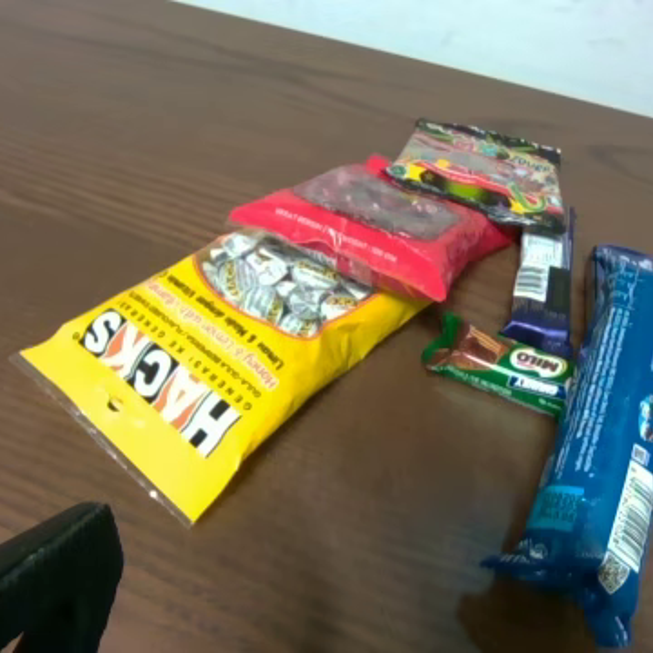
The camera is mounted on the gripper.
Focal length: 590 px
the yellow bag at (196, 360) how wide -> The yellow bag at (196, 360): about 12.2cm.
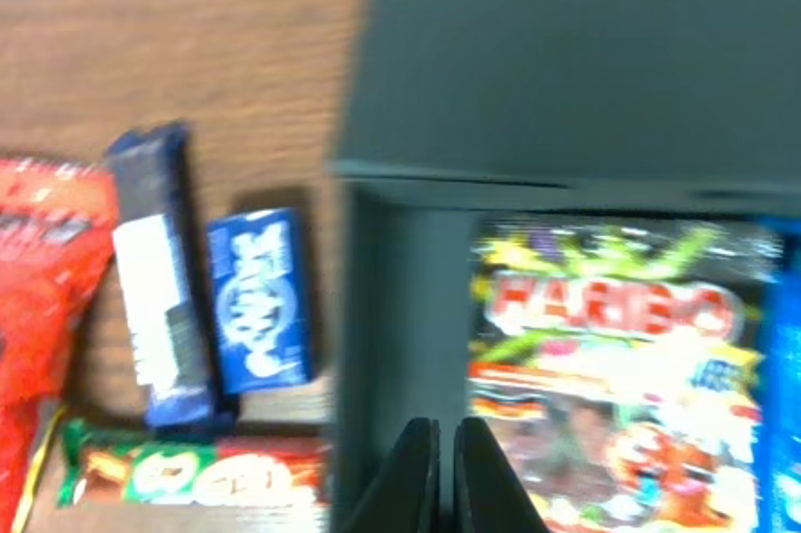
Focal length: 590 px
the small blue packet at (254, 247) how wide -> The small blue packet at (254, 247): about 4.0cm.
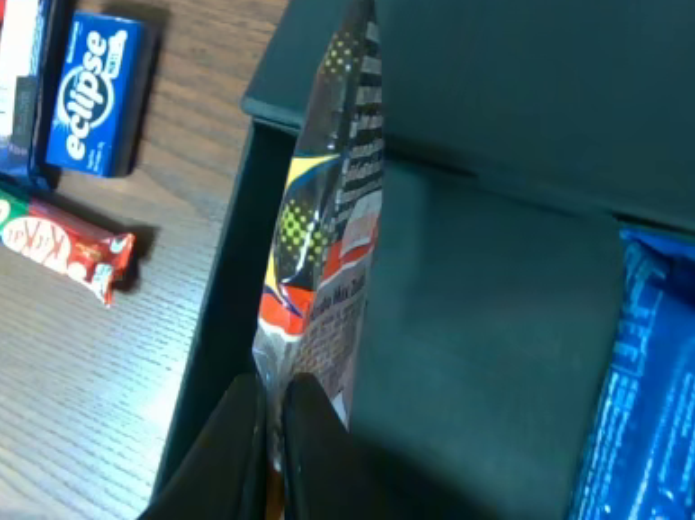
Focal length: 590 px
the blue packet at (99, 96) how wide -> The blue packet at (99, 96): about 4.1cm.
